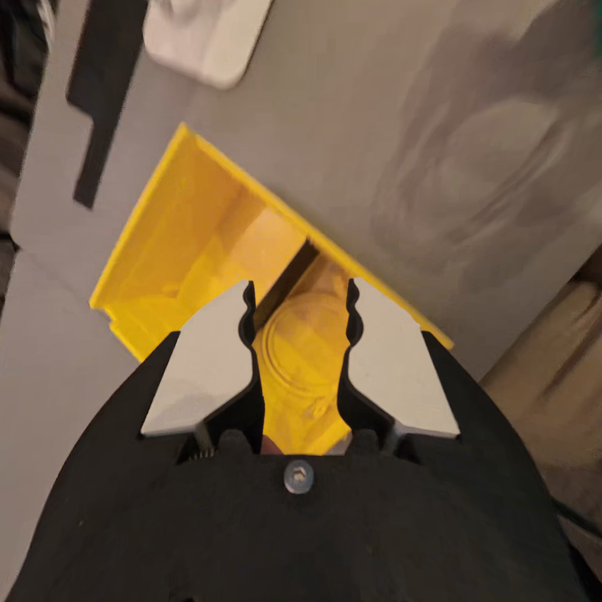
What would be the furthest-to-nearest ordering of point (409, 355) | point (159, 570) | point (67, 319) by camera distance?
point (67, 319) → point (409, 355) → point (159, 570)

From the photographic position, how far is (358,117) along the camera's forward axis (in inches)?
10.60

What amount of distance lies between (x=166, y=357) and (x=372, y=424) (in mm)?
65

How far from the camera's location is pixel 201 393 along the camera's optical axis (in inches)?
2.72

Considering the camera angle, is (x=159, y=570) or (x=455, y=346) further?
(x=455, y=346)

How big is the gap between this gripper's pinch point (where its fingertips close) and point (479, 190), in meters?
0.22

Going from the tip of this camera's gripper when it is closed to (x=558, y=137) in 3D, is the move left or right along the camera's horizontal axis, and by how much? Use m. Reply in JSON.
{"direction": "right", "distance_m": 0.225}

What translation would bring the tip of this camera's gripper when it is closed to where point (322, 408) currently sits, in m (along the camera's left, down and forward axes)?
(-0.026, 0.141, 0.165)

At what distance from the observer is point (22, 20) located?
117.6 cm

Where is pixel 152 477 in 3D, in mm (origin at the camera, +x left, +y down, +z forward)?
(31, 36, 52)

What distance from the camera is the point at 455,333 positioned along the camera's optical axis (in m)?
0.26

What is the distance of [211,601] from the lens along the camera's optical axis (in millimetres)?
36

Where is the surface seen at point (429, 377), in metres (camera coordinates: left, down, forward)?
(-0.037, 0.022, 0.073)

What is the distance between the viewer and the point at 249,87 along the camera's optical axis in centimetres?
30.3

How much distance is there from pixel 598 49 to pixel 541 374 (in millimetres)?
281

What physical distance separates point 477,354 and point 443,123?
0.23 metres

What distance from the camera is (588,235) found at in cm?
22.1

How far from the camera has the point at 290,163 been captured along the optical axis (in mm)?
297

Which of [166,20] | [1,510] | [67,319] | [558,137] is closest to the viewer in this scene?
[558,137]

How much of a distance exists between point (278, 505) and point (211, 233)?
33.2 cm

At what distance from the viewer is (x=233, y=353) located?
3.19 inches

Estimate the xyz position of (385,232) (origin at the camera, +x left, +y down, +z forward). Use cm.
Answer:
(-9.1, -7.4, 27.3)

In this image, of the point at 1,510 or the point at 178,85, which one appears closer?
the point at 178,85

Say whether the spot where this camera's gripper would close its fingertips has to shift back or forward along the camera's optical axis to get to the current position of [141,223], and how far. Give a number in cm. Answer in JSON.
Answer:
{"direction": "forward", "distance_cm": 10.6}

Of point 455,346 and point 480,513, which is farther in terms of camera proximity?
point 455,346

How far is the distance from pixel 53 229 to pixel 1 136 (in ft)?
6.30

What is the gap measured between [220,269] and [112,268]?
11.6 centimetres
